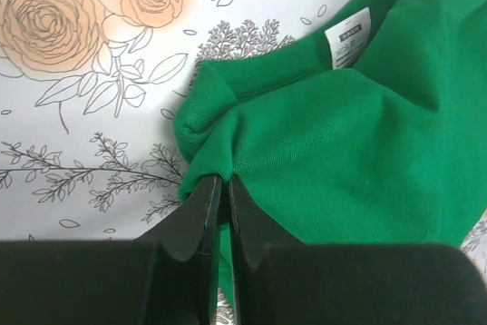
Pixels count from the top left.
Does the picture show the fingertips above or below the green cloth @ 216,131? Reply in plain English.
In the picture, the fingertips are below the green cloth @ 216,131.
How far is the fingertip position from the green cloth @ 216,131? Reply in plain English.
Close to 2.2 cm.
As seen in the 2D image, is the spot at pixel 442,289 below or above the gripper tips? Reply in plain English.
In the 2D image, the spot at pixel 442,289 is below the gripper tips.
